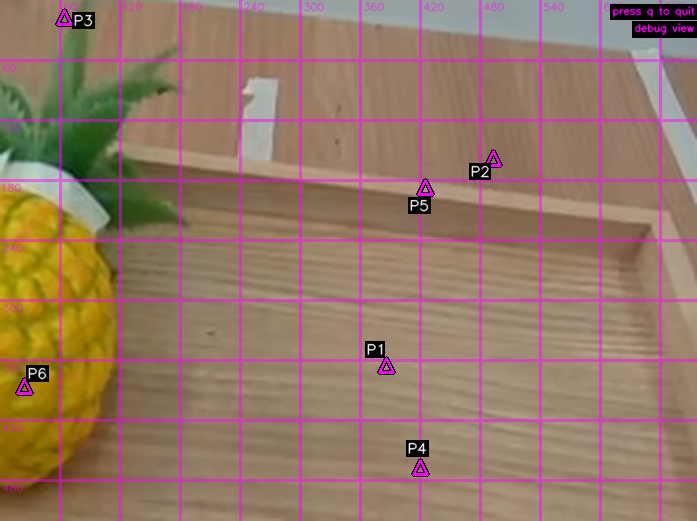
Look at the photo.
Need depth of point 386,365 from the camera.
0.284 meters
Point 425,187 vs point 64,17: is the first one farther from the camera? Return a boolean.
false
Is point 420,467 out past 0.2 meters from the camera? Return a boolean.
true
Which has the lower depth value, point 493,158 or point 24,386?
point 24,386
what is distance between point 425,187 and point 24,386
0.162 meters
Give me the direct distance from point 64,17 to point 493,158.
0.189 meters
